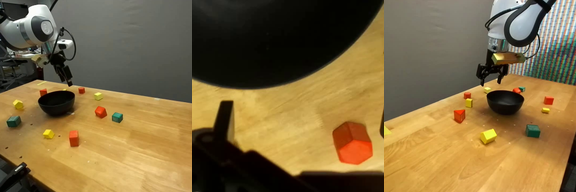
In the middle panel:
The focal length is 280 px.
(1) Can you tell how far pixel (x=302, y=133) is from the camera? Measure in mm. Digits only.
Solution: 315
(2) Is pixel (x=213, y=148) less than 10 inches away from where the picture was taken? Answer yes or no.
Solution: Yes.
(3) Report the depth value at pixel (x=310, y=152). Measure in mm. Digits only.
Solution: 333
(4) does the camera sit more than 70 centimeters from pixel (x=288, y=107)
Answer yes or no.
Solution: No.
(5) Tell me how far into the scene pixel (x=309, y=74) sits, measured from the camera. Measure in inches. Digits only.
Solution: 7.4
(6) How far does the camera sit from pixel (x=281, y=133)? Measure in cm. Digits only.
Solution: 31.1
